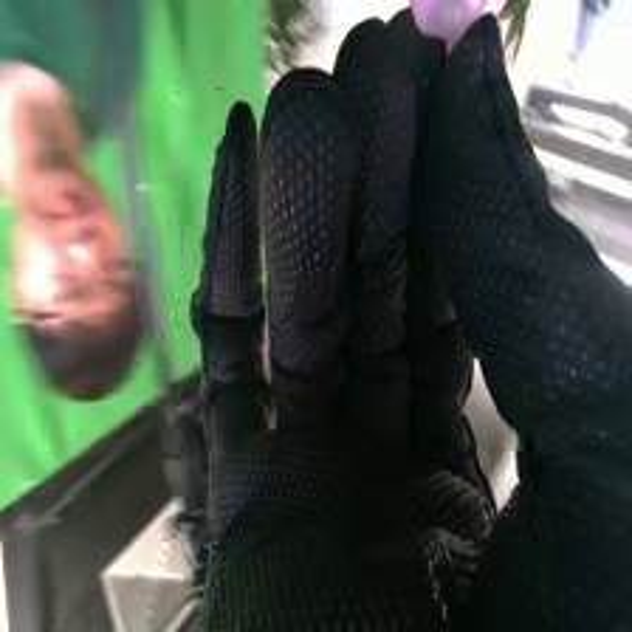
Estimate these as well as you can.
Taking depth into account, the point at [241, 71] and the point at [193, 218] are 39cm apart.
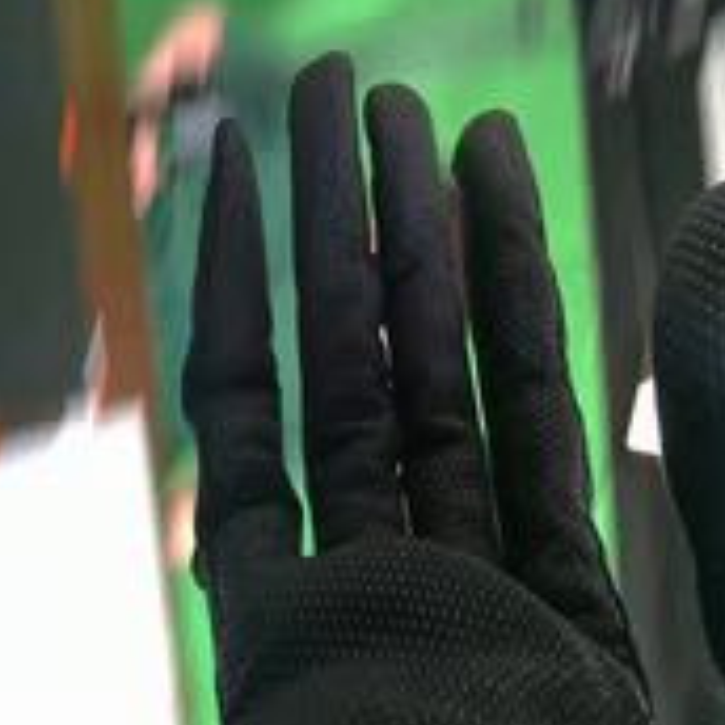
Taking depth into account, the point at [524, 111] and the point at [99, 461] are 141cm apart.
